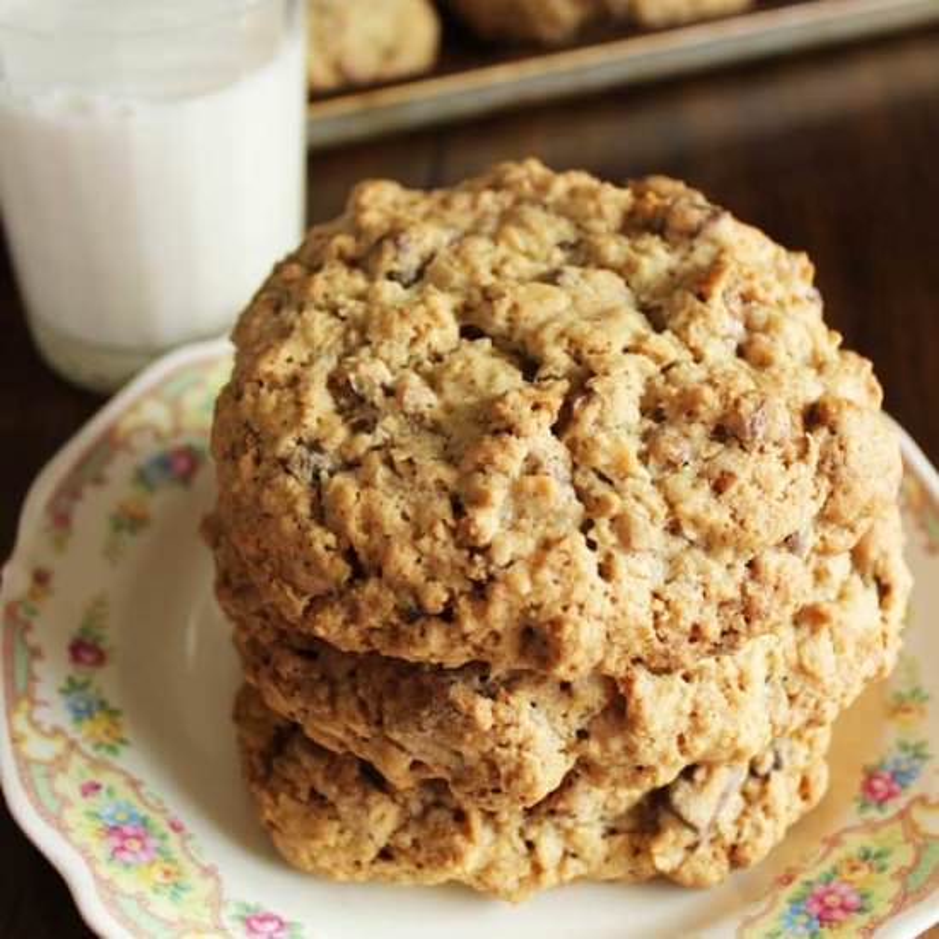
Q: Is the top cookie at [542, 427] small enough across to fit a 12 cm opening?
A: Yes.
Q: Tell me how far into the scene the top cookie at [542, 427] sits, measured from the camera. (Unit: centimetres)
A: The camera is separated from the top cookie at [542, 427] by 36.6 cm.
